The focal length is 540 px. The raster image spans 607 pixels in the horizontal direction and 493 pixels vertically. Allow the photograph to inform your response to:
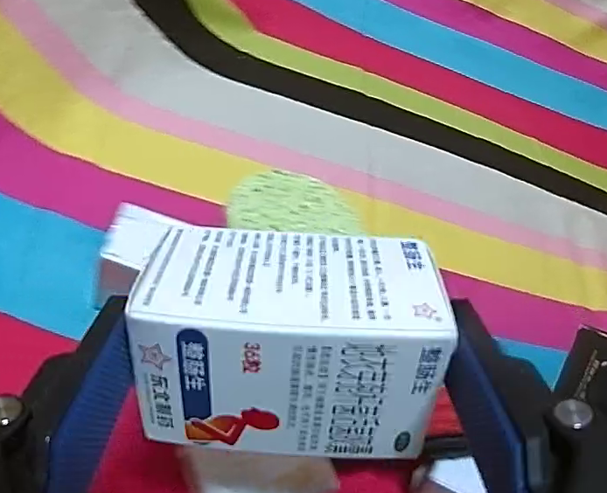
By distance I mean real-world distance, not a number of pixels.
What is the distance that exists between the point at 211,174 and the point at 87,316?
0.389 feet

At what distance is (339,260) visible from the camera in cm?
12.4

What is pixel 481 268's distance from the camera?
33.5 cm

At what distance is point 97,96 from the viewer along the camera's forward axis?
0.984 ft

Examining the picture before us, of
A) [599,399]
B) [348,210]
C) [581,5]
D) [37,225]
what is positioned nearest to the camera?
[599,399]

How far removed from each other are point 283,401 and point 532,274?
0.289 meters

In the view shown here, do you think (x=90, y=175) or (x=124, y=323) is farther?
(x=90, y=175)

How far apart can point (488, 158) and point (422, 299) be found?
1.161ft

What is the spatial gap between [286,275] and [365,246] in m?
0.024

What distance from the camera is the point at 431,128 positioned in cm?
42.6

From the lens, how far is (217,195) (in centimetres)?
29.7

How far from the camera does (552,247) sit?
37.8 centimetres

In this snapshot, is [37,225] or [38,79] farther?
[38,79]

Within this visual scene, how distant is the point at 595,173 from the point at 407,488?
41.0 cm

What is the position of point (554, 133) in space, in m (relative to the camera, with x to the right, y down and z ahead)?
(0.262, -0.110, 0.507)

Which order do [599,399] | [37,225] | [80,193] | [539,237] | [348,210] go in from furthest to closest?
[539,237]
[348,210]
[80,193]
[37,225]
[599,399]

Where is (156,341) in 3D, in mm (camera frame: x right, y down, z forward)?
(-29, 19, 103)

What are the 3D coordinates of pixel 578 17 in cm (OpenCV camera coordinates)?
(34.8, -27.3, 56.2)

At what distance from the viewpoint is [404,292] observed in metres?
0.113

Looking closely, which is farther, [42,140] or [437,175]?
[437,175]

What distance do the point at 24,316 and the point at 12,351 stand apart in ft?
0.060

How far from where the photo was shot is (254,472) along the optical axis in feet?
0.594

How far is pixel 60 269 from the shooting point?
0.758 feet
